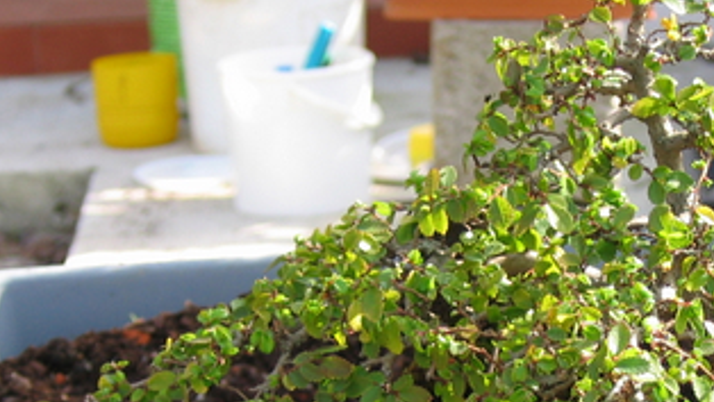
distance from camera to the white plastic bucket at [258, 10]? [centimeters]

297.9 centimeters

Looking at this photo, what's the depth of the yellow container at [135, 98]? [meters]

3.130 meters

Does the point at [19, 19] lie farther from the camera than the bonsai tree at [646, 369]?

yes

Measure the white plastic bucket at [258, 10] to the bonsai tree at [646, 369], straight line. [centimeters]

204.6 centimeters

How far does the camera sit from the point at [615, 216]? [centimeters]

111.6 centimeters

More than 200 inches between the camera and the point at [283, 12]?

no

